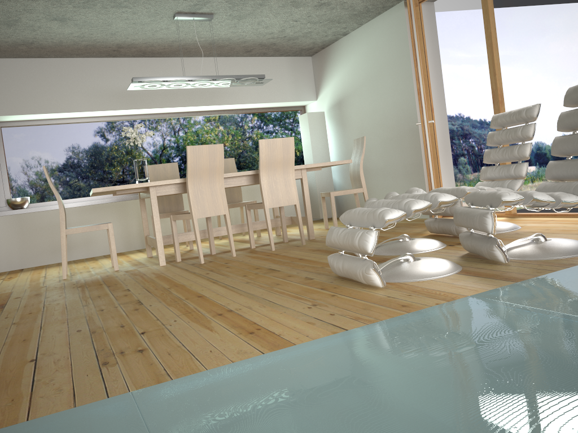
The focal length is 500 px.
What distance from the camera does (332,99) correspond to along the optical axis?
7.15 meters

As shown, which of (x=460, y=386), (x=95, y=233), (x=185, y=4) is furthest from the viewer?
(x=95, y=233)

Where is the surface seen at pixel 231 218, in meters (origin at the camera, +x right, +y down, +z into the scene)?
(-0.79, 0.24, 6.93)

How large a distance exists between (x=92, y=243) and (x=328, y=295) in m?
4.47

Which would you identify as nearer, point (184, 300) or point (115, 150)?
point (184, 300)

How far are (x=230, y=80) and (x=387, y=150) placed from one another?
216 cm

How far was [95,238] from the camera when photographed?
6.17m

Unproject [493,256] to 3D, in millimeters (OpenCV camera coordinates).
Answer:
(1112, 301, 2719)

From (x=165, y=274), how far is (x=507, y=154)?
2944mm

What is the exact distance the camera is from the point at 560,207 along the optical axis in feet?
8.89

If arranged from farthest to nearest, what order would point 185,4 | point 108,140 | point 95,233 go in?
point 108,140 > point 95,233 > point 185,4

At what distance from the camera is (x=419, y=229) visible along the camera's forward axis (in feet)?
15.7

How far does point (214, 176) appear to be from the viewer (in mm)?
4458

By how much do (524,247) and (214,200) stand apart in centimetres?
258

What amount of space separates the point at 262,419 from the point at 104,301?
7.08ft

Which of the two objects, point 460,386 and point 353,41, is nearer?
point 460,386

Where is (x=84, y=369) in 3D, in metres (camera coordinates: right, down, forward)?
(-0.75, 0.62, 1.85)

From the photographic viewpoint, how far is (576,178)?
2.89 meters

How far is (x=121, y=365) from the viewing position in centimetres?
184

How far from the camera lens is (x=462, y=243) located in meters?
3.14

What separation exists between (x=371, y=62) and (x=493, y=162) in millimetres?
2447

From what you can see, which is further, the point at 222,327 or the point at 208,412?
the point at 222,327

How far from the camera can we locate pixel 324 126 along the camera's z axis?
280 inches
